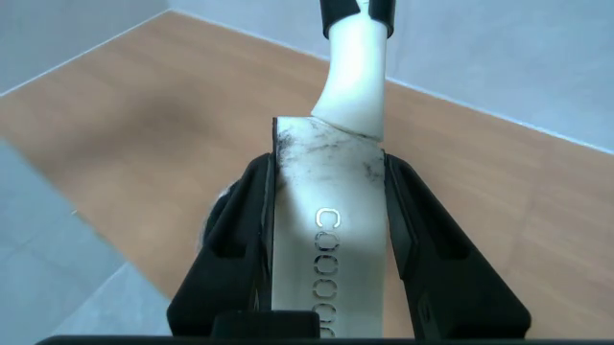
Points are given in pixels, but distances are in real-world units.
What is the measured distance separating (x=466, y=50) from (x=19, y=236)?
4.234 feet

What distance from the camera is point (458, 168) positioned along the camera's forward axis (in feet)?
1.858

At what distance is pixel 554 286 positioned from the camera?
42.3 centimetres

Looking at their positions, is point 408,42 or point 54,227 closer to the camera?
point 408,42

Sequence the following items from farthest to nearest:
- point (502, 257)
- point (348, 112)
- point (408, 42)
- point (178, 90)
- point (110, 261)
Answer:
point (110, 261), point (178, 90), point (408, 42), point (502, 257), point (348, 112)

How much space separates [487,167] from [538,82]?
0.164 meters

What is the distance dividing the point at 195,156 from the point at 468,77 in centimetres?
57.0

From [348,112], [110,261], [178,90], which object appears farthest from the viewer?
[110,261]

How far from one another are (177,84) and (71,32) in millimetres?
339

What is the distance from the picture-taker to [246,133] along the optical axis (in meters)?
0.688

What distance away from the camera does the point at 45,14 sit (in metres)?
0.805

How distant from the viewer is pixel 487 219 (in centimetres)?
49.5

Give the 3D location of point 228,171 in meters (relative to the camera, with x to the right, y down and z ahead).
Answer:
(-0.151, -0.001, 0.621)

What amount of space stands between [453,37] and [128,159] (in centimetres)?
69.9

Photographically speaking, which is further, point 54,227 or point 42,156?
point 54,227

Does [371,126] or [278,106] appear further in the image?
[278,106]

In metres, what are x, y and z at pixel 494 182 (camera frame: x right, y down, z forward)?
(0.327, 0.020, 0.539)

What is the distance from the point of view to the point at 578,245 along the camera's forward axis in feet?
1.491

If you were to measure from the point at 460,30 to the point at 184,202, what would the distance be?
0.590 metres

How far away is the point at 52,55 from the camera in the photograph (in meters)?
0.851

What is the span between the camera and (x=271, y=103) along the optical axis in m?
0.746

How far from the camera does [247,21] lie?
0.889 m

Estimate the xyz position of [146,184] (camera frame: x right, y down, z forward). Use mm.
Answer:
(-317, 26, 623)
